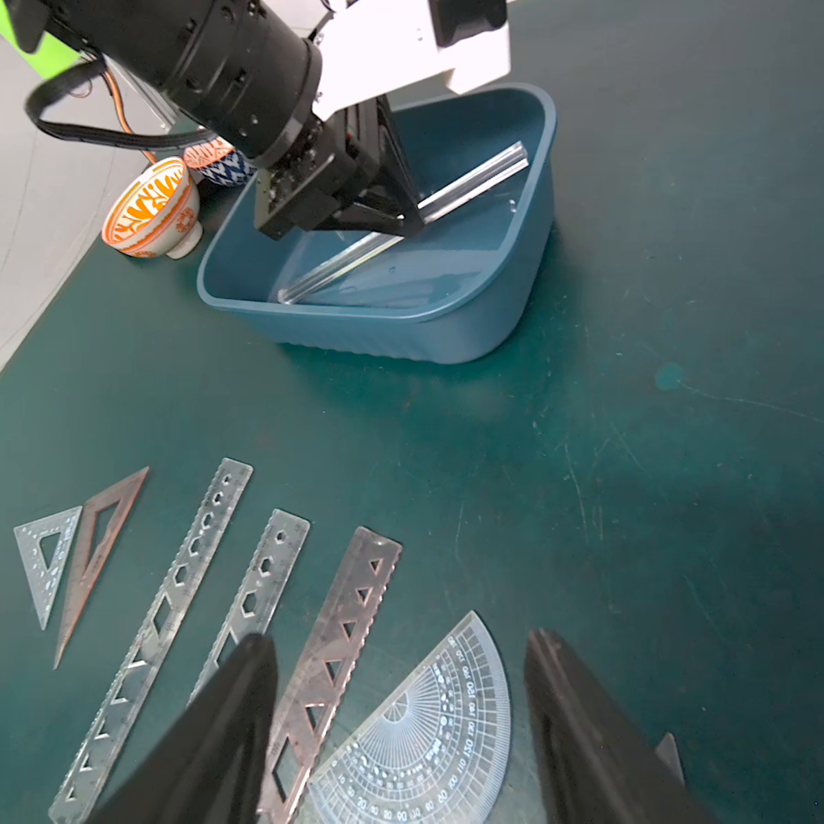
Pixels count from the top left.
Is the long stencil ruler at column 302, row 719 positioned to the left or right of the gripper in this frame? left
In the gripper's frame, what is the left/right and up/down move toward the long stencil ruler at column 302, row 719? 4.2 cm to the left; 14.6 cm down
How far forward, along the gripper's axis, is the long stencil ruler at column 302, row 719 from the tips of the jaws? approximately 7.7 cm
